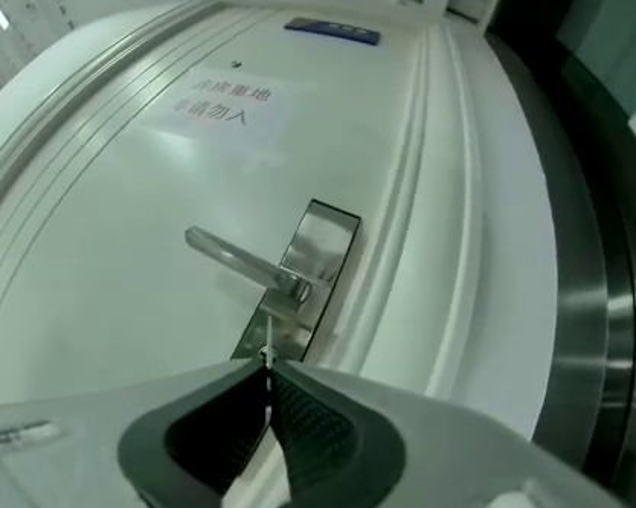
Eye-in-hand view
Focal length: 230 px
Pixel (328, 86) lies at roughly 16.2 inches from the camera.
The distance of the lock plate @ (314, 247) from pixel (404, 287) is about 4.3 inches.
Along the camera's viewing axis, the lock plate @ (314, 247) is 10.9 inches out.
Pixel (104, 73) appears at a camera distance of 14.9 inches.
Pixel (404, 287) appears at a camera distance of 9.4 inches.
